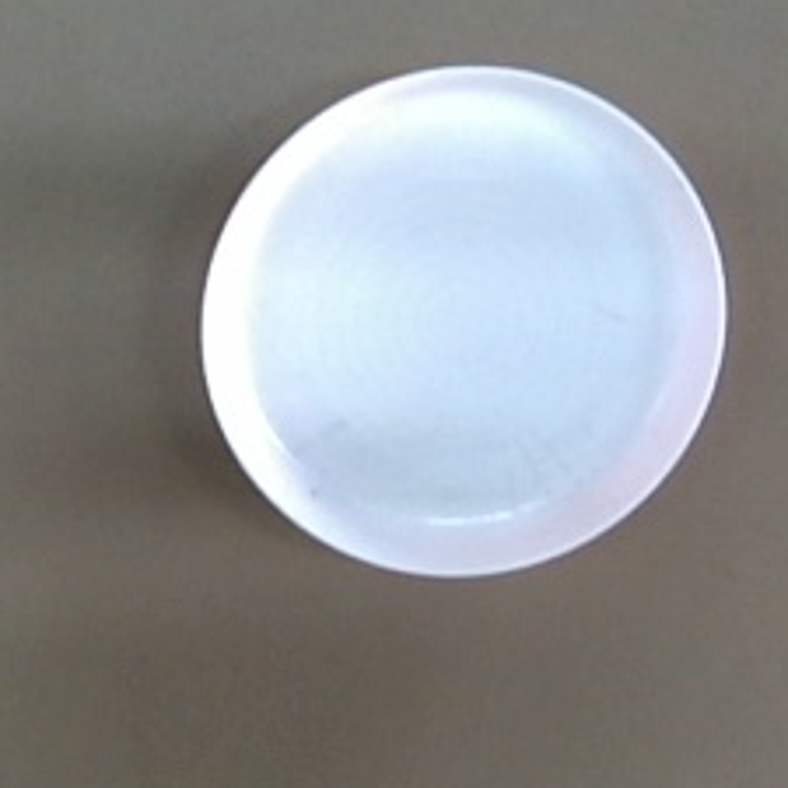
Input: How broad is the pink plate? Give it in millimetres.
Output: 187
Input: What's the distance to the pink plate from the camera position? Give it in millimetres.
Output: 494
